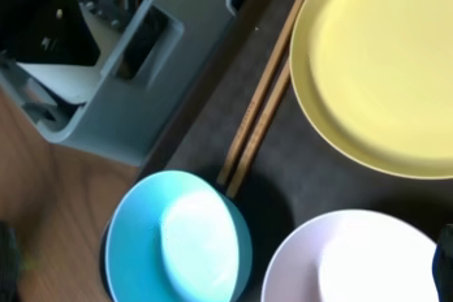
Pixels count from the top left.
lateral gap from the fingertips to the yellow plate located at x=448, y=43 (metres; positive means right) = +0.16
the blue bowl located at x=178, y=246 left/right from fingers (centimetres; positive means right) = -4
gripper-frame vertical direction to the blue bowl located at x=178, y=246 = down
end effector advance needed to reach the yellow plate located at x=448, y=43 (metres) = 0.21
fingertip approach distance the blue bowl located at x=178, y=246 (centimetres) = 20
